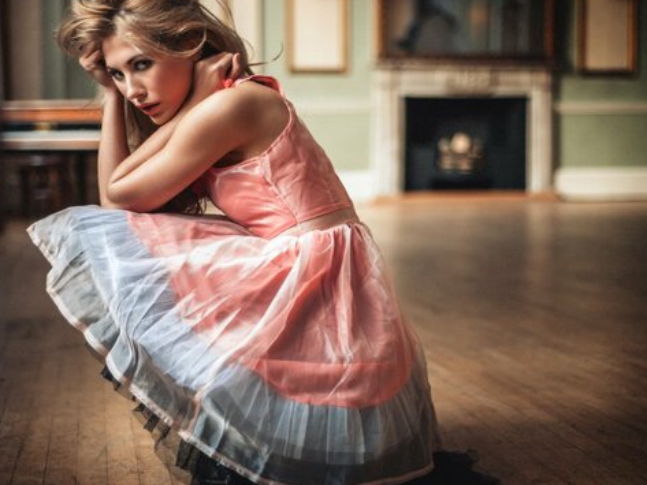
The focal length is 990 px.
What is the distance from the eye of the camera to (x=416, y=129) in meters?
9.38

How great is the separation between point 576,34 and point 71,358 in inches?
302

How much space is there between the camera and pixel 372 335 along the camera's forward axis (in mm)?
1493

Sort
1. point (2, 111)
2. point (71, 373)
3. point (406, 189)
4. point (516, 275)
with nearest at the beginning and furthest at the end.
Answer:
1. point (71, 373)
2. point (516, 275)
3. point (2, 111)
4. point (406, 189)

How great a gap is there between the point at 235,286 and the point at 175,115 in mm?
301

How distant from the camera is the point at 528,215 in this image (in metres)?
7.55

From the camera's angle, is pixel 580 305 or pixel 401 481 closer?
pixel 401 481

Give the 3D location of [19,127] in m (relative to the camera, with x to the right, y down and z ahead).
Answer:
(-2.27, -0.86, 7.39)

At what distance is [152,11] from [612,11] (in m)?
8.65

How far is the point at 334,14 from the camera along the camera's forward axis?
28.7ft

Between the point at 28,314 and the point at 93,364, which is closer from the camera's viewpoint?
the point at 93,364

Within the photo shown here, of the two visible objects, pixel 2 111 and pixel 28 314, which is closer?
pixel 28 314

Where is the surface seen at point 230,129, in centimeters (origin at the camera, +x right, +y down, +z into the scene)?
(-14, -17, 148)

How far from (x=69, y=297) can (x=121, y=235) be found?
120mm

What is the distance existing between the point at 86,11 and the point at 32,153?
22.1 feet

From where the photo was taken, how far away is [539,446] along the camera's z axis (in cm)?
184

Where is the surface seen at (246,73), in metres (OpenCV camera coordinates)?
(-0.13, -0.28, 1.64)

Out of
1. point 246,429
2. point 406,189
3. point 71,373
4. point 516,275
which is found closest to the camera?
point 246,429

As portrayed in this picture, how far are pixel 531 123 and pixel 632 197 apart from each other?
4.21 ft

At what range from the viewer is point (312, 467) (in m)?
1.40

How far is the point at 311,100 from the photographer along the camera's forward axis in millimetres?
8835

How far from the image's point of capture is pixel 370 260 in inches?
61.0

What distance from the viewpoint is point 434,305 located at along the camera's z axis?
3546mm
